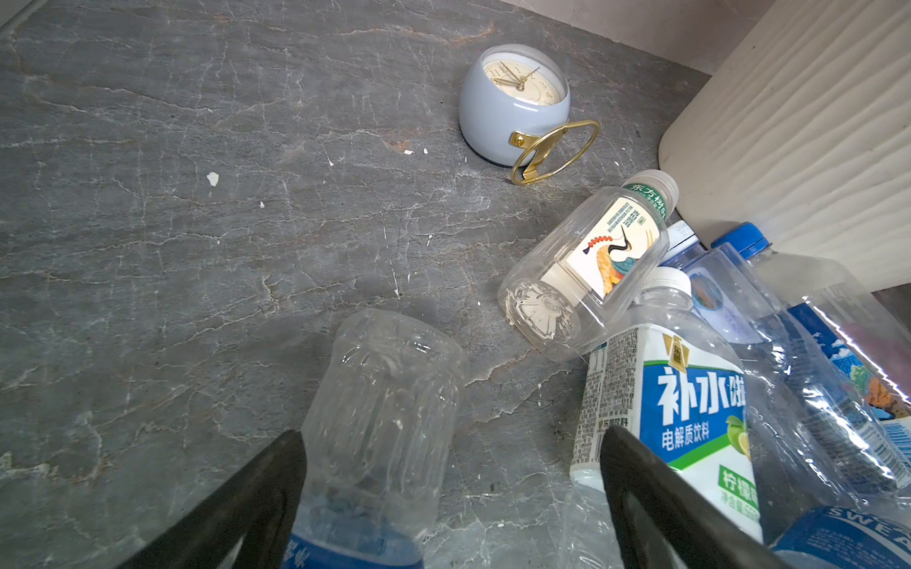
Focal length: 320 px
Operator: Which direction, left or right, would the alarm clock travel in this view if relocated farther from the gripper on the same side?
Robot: right
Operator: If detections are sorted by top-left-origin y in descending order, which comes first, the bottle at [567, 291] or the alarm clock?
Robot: the bottle
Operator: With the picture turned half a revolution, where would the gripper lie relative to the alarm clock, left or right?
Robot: right
